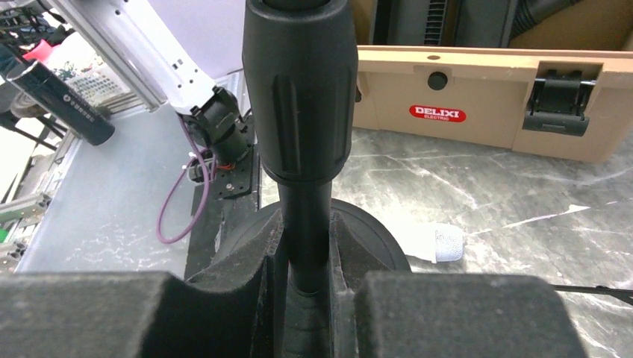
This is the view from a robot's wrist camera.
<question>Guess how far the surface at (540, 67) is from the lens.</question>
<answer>About 12.8 in.</answer>
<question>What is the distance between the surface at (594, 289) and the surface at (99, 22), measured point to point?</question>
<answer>About 24.8 in.</answer>
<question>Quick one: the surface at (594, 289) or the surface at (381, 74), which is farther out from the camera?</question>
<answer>The surface at (381, 74).</answer>
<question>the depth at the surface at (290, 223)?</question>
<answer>About 4.2 in.</answer>
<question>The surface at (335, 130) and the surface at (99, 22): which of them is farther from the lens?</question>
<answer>The surface at (99, 22).</answer>
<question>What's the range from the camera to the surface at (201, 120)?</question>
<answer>About 19.4 in.</answer>
